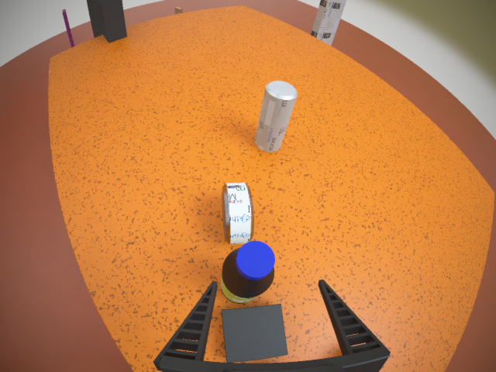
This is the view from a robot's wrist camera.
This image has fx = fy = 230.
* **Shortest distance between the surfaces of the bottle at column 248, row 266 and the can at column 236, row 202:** 2.7 cm
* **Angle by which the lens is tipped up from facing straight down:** 33°
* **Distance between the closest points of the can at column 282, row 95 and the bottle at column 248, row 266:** 22.5 cm
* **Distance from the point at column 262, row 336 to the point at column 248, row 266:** 15.0 cm
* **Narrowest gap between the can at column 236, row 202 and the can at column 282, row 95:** 11.8 cm
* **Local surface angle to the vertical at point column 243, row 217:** 57°
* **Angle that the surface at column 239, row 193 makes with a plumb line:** 78°
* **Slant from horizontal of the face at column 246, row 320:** 0°
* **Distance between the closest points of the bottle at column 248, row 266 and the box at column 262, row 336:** 0.7 cm
